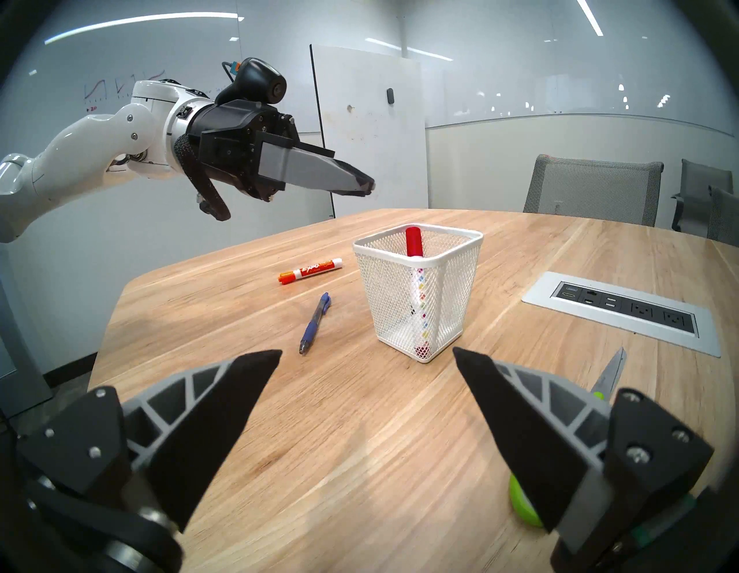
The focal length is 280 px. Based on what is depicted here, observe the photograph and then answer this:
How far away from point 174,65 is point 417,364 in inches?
85.94

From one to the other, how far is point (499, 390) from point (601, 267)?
1.582 feet

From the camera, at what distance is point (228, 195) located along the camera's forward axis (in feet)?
6.14

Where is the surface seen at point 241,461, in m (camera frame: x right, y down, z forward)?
(-0.089, 0.131, 0.183)

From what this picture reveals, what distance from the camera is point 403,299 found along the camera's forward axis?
0.24 m

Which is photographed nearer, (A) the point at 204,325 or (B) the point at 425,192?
(A) the point at 204,325

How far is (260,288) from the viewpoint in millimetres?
479

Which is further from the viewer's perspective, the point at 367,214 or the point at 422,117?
the point at 422,117

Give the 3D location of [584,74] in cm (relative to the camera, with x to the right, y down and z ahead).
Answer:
(161.8, -150.7, 164.7)

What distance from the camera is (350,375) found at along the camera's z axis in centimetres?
25.9

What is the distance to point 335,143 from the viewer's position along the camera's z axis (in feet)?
6.73

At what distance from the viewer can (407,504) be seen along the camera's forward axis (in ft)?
0.49

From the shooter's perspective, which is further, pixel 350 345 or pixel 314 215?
pixel 314 215

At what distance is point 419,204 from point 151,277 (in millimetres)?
2586

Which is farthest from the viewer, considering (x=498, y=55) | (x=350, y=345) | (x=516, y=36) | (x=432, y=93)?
(x=432, y=93)

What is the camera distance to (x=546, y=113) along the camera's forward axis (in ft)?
6.46

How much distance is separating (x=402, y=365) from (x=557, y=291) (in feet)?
0.83

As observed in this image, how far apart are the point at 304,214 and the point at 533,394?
2.35m

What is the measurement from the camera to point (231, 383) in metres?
0.08

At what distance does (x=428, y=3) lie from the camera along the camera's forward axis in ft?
7.27

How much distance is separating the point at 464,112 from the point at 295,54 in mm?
1547

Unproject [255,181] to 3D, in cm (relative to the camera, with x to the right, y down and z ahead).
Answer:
(-9.4, -8.3, 23.1)

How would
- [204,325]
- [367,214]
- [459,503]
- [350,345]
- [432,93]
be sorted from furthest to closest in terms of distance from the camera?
[432,93] → [367,214] → [204,325] → [350,345] → [459,503]
